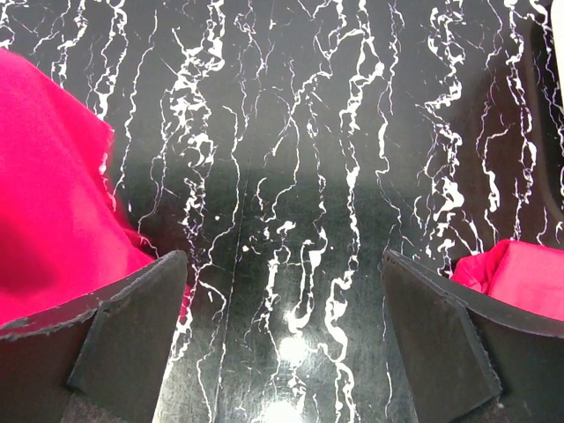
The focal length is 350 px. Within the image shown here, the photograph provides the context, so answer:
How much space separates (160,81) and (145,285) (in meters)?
0.405

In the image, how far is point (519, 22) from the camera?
49.5 centimetres

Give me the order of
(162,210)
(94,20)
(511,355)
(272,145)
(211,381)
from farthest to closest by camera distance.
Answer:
(94,20) → (272,145) → (162,210) → (211,381) → (511,355)

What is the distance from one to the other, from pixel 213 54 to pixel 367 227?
30.3 centimetres

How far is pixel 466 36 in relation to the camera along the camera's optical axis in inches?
19.07

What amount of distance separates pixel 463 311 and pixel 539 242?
0.423 meters

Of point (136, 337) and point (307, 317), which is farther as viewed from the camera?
point (307, 317)

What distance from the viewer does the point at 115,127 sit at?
0.424 metres

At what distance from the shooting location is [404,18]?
48.7 centimetres

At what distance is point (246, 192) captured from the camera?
0.411 metres

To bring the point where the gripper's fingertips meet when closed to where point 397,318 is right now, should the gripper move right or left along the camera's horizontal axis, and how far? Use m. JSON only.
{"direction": "right", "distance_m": 0.045}

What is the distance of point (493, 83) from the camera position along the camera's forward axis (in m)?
0.467

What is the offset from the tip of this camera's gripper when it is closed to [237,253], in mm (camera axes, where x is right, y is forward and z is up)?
(-53, 243, -24)

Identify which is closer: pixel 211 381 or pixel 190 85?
pixel 211 381

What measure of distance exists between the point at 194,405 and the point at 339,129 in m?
0.355

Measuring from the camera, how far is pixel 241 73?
1.481 feet

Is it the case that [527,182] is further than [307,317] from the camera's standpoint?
Yes

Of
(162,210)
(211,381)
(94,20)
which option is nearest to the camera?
(211,381)

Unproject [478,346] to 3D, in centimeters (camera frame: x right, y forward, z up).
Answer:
(4.3, 7.6, -2.9)

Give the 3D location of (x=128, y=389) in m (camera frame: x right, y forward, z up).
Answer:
(-0.044, 0.096, -0.049)

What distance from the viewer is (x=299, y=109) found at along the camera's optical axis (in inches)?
17.40

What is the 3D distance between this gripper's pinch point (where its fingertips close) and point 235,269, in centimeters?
24.8

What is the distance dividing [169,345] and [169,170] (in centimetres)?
31.9

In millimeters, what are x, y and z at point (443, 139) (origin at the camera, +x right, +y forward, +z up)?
(203, 441, 97)

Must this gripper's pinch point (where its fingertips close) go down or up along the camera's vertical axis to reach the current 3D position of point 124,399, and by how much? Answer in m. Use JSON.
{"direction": "down", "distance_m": 0.032}

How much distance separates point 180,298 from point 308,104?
0.359 metres

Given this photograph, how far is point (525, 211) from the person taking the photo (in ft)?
1.385
